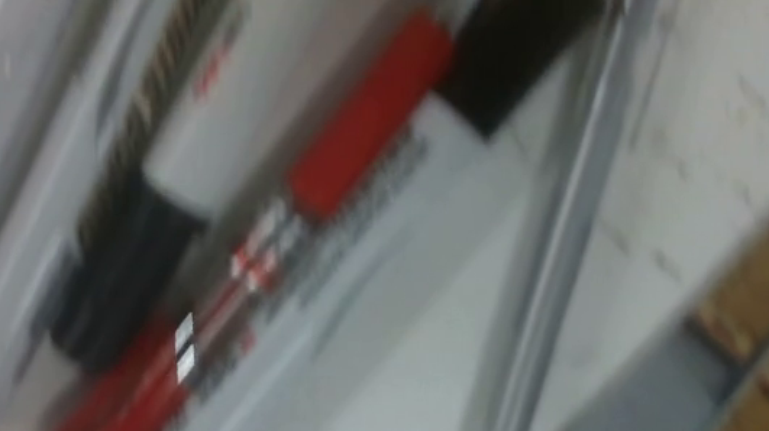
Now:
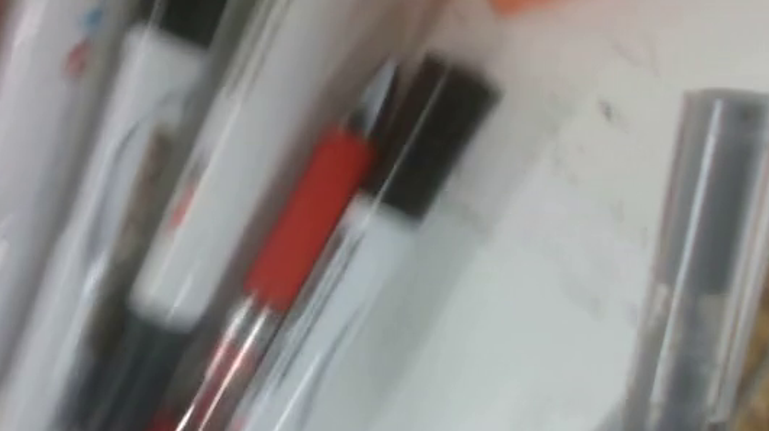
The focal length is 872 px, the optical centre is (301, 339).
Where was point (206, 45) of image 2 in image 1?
out of view
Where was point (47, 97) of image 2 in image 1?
out of view
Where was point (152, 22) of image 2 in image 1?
out of view
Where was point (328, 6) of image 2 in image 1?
out of view
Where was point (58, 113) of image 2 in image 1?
out of view
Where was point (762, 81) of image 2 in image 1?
out of view
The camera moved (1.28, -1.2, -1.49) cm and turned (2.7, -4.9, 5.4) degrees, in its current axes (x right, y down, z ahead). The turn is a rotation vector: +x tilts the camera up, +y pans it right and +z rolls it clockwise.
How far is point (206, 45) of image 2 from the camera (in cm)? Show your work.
Match in image 1: out of view, so can't triangulate
Depth by eye ≈ 17.1 cm
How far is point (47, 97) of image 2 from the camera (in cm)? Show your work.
Match in image 1: out of view, so can't triangulate
Depth by eye ≈ 17.5 cm
